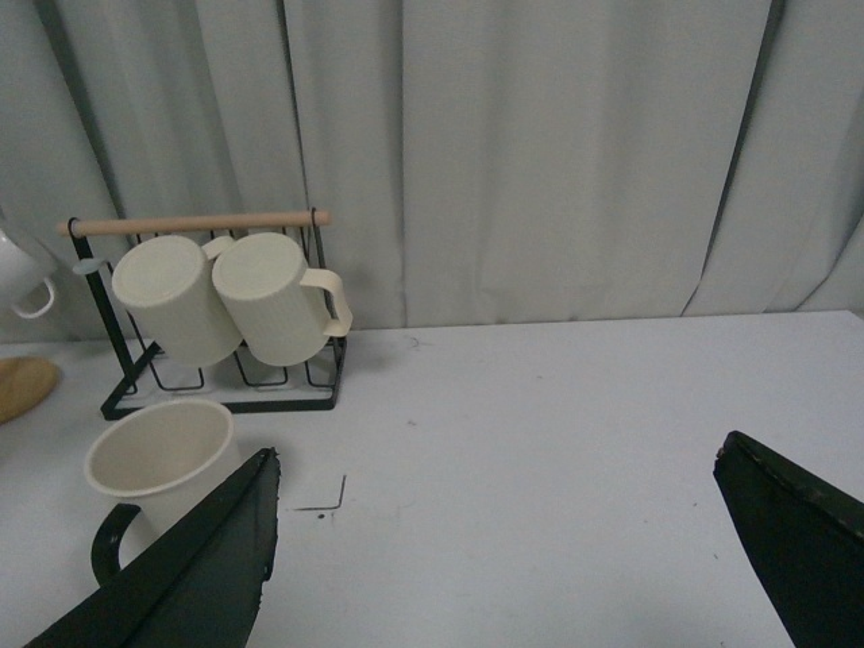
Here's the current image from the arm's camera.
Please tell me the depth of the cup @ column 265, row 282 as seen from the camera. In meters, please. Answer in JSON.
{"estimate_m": 0.422}
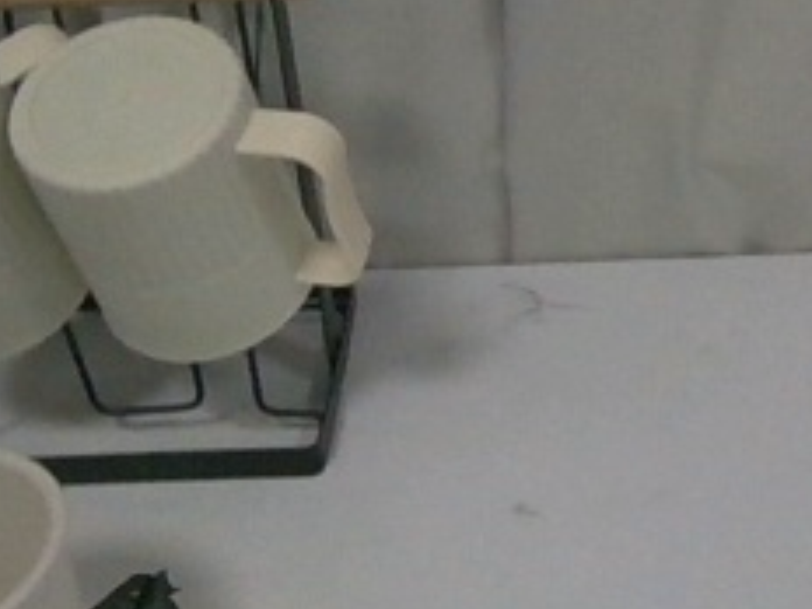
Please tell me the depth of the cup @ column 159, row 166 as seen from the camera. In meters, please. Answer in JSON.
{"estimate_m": 0.421}
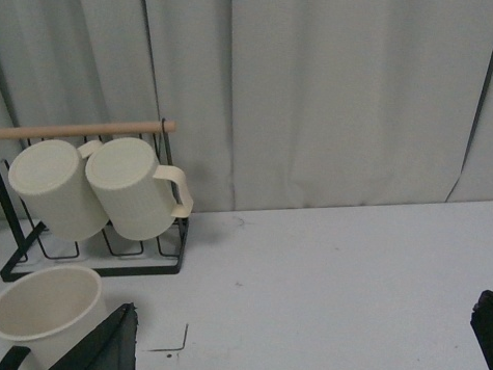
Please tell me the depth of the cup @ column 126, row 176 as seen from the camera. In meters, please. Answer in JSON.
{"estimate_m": 0.423}
